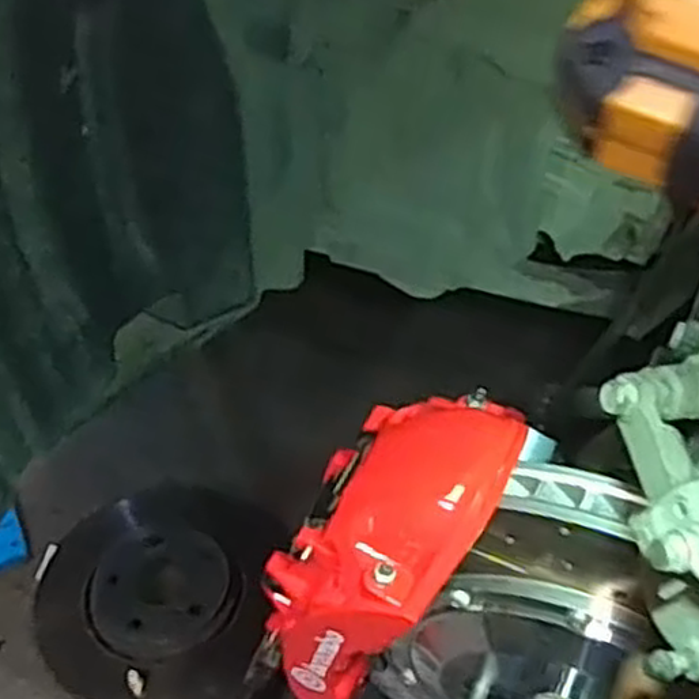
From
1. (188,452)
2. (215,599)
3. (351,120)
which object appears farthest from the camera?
(188,452)

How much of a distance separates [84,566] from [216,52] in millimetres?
673

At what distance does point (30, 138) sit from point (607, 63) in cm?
53.0

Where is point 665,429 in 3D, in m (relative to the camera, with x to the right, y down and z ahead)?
(0.136, 0.035, 0.409)

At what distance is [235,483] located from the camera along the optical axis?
127.9 cm

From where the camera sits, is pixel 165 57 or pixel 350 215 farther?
pixel 350 215

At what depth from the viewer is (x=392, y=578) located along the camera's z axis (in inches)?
18.90

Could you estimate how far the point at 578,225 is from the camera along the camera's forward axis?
792 millimetres

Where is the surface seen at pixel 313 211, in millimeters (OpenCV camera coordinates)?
(-29, -112, 827)

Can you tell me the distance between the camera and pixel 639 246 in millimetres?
798

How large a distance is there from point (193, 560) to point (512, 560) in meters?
0.776

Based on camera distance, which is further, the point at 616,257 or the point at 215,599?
the point at 215,599

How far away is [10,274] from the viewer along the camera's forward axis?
64.4 cm

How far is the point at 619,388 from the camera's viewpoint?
41.4 centimetres

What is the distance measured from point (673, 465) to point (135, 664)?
2.540 ft

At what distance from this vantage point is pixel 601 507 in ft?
1.521

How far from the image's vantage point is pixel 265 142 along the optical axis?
755mm

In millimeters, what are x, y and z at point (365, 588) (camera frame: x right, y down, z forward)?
(8, 125, 490)

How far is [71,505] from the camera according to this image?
1.211m

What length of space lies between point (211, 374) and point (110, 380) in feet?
1.561

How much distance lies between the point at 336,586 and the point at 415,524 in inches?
2.53

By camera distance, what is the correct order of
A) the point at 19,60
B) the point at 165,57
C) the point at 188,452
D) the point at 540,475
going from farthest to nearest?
the point at 188,452 > the point at 165,57 > the point at 19,60 > the point at 540,475
